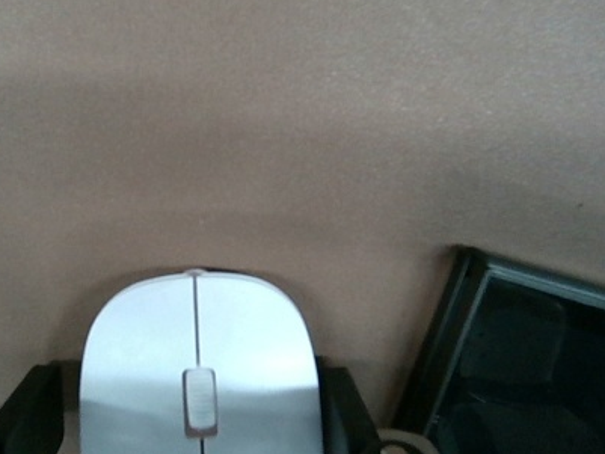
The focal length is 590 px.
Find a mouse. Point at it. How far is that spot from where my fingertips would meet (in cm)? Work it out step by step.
Where the fingertips would meet: at (189, 413), depth: about 16.4 cm
Mouse: at (199, 404), depth: about 13.2 cm
Forward = object depth - fingertip depth = 13.2 - 16.4 = -3.2 cm
Right of the fingertips: about 0.4 cm
Down from the fingertips: about -1.4 cm
Straight-line distance = sqrt(forward^2 + right^2 + down^2) = sqrt((-3.2)^2 + 0.4^2 + (-1.4)^2) = 3.5 cm
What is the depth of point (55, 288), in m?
0.143
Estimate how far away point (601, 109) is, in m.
0.142
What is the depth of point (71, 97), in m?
0.136
